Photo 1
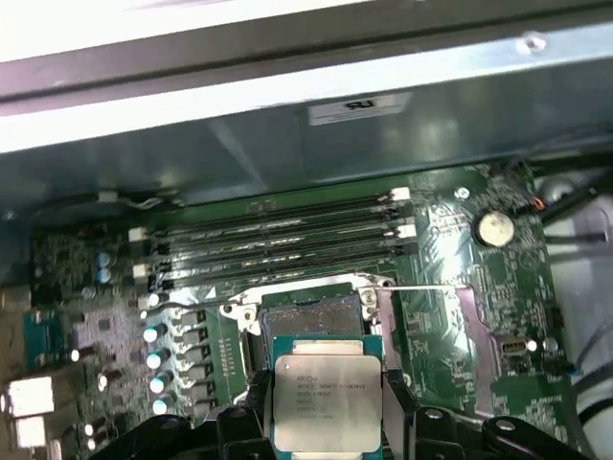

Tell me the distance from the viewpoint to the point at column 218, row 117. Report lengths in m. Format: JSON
{"value_m": 0.08}
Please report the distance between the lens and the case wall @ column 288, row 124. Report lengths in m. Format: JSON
{"value_m": 0.12}
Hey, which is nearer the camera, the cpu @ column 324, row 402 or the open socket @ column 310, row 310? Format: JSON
{"value": "cpu"}
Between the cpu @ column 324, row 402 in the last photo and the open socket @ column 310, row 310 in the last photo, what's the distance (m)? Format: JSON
{"value_m": 0.07}
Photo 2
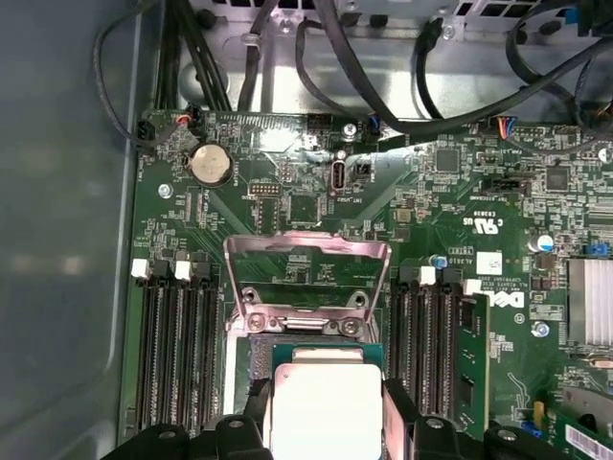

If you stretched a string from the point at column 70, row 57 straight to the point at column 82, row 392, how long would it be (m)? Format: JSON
{"value_m": 0.14}
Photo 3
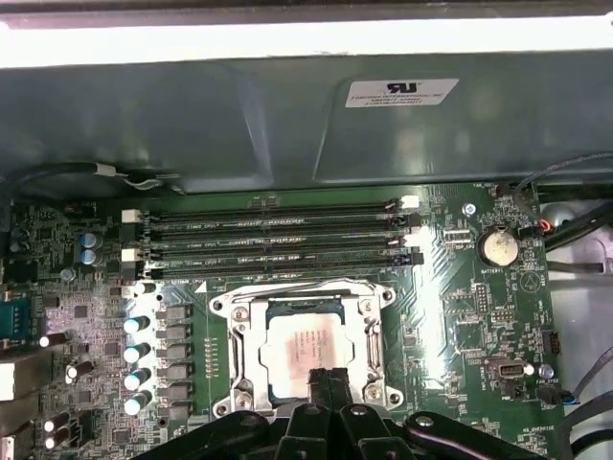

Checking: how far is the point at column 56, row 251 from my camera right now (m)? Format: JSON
{"value_m": 0.21}
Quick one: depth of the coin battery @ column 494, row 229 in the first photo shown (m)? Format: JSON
{"value_m": 0.22}
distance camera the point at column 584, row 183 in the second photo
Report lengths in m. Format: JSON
{"value_m": 0.20}
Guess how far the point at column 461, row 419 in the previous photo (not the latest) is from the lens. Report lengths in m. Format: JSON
{"value_m": 0.18}
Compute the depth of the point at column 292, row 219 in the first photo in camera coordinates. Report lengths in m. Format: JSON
{"value_m": 0.22}
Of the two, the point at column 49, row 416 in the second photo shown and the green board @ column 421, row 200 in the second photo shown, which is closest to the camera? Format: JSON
{"value": "point at column 49, row 416 in the second photo shown"}
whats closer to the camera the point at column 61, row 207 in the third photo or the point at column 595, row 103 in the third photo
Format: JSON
{"value": "point at column 595, row 103 in the third photo"}
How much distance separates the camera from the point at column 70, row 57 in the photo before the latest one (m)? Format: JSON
{"value_m": 0.15}
